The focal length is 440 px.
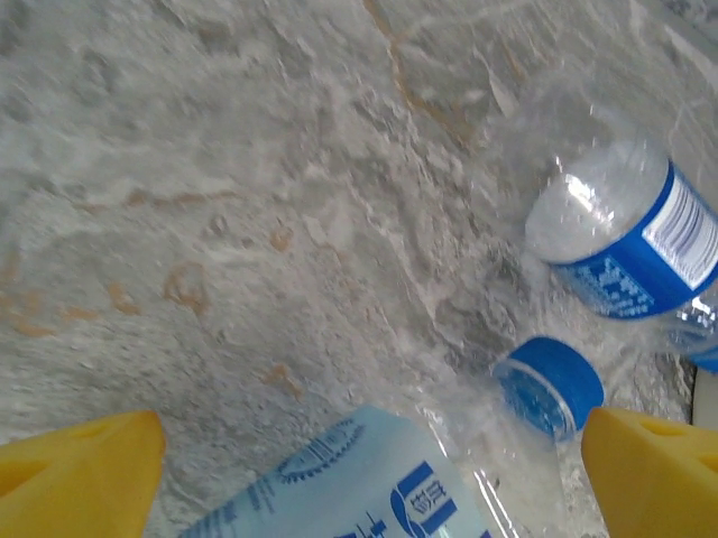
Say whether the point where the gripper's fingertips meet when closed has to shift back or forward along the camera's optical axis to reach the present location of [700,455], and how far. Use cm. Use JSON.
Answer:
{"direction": "back", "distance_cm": 2.5}

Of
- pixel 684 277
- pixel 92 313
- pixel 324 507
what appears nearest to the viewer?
pixel 324 507

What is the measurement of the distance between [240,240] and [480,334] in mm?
100

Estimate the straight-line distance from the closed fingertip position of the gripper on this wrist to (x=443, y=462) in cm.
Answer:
2.6

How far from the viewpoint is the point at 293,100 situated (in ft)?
0.515

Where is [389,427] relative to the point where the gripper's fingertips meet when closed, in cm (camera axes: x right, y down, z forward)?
(0.6, 0.8, 2.6)

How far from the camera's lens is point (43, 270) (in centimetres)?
12.3

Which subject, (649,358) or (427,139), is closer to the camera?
(427,139)

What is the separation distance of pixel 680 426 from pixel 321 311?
0.344ft

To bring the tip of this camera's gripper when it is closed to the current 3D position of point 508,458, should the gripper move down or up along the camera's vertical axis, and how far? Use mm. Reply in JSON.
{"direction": "down", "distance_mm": 42}

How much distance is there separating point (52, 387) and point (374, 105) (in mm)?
141

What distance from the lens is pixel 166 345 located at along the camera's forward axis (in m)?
0.134

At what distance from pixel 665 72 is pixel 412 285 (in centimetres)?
20.4

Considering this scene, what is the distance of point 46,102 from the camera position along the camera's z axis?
0.419 ft

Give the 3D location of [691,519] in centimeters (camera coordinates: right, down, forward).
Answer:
(4.7, 3.6, 6.3)

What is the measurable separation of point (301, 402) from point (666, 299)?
0.133 meters

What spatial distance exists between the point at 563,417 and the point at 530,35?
0.562ft

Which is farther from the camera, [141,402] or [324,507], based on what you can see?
[141,402]

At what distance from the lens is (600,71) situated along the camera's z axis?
8.73 inches

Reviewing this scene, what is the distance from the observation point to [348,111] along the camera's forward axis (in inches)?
6.49

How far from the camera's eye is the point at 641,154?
0.484ft

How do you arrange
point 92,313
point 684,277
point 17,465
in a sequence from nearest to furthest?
point 17,465, point 92,313, point 684,277

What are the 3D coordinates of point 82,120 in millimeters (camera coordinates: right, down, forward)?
(-85, -45, 131)

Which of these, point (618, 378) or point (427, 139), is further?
point (618, 378)

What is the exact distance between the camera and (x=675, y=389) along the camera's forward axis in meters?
0.219

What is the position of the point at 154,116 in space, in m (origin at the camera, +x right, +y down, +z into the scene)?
(-0.067, -0.049, 0.139)

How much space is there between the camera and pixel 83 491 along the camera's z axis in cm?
6.9
